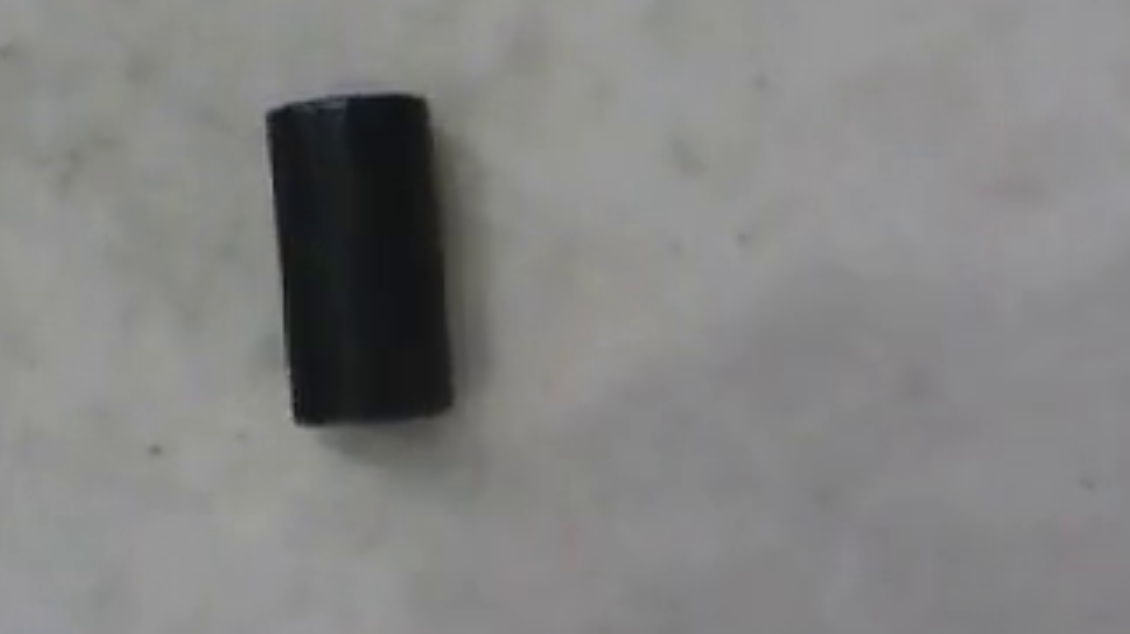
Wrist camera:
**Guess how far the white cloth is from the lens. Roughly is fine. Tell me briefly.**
The estimated depth of the white cloth from the camera is 193 mm.

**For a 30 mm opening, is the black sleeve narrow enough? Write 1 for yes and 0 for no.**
1

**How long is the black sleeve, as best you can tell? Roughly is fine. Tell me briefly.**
Physically, the black sleeve is about 35 mm in length.

